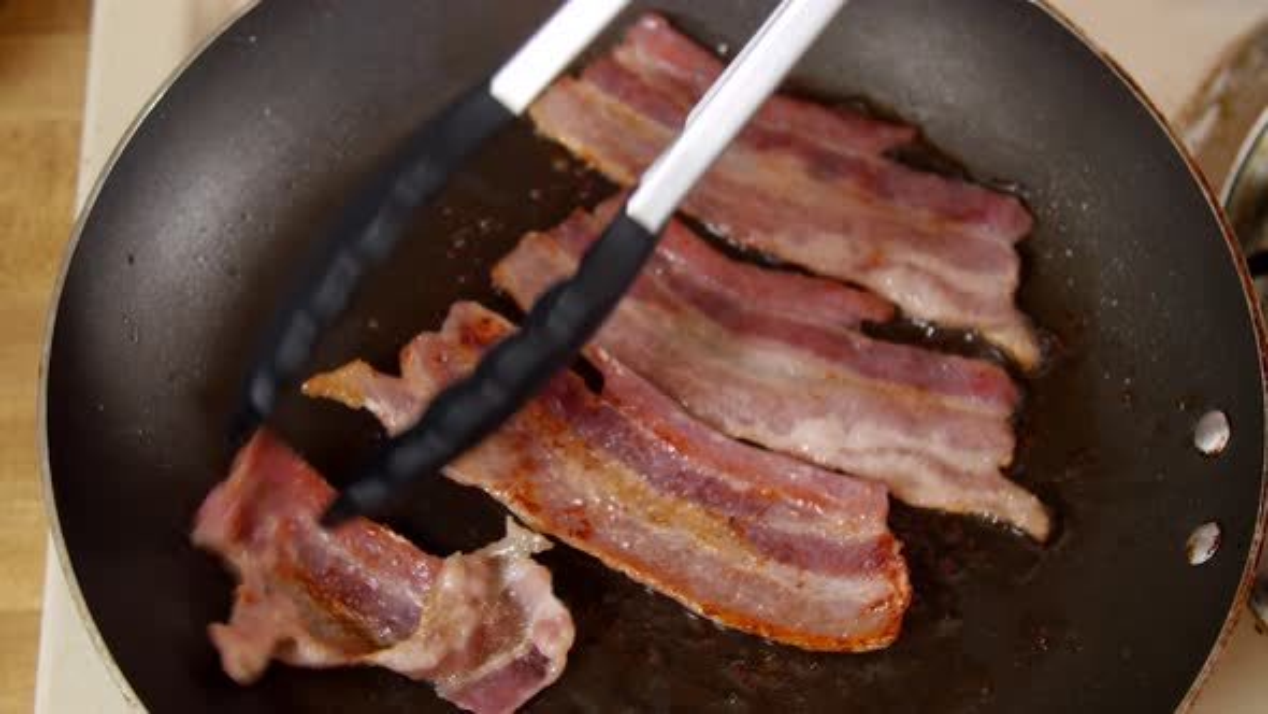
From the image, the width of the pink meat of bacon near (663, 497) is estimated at 4.3 cm.
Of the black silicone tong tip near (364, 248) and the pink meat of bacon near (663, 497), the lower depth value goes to the black silicone tong tip.
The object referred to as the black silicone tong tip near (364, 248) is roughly 9.7 cm long.
